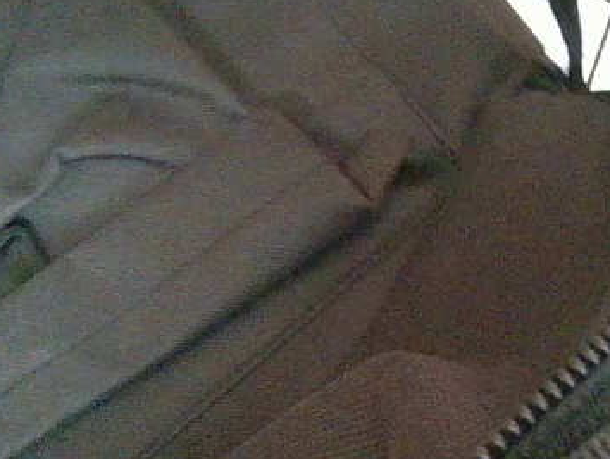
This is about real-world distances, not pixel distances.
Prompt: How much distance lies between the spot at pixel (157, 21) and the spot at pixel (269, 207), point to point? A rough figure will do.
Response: 10 cm

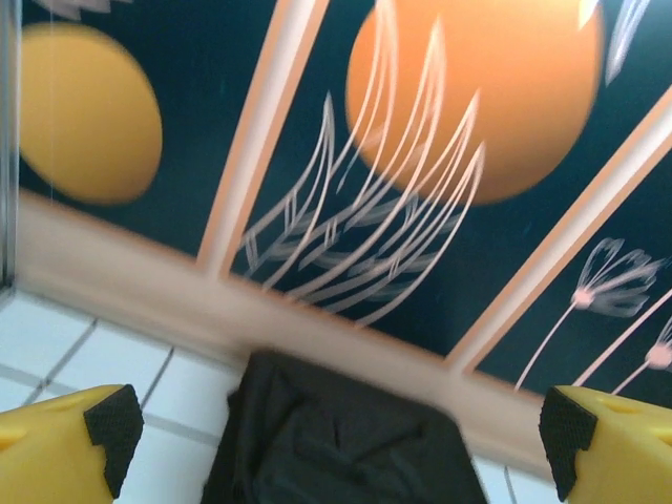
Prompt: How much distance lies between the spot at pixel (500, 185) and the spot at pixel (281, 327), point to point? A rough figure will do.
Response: 32 cm

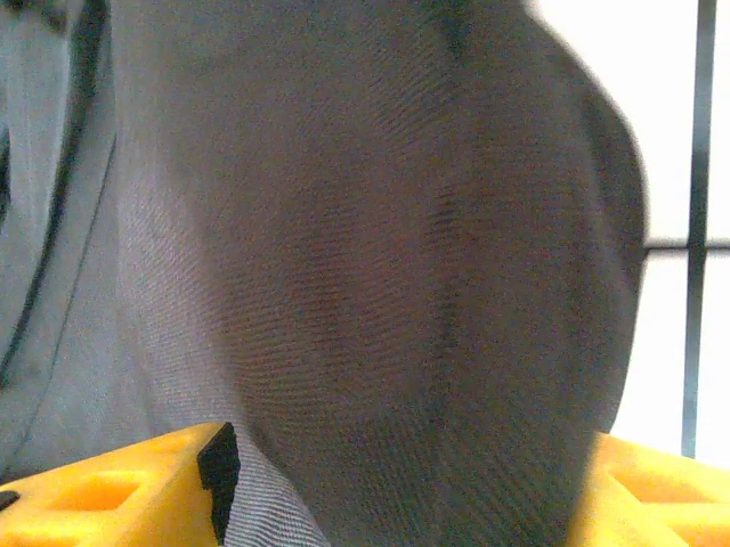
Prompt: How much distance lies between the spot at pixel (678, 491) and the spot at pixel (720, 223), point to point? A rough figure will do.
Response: 8 cm

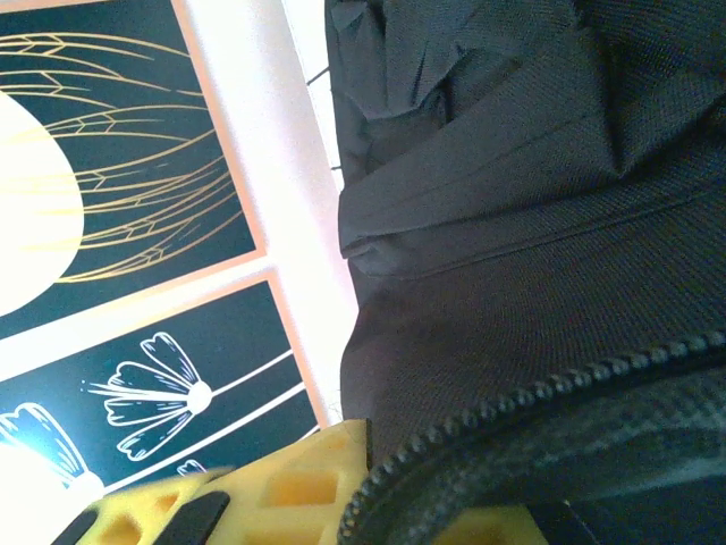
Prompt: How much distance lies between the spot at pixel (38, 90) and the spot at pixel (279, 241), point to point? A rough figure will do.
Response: 30 cm

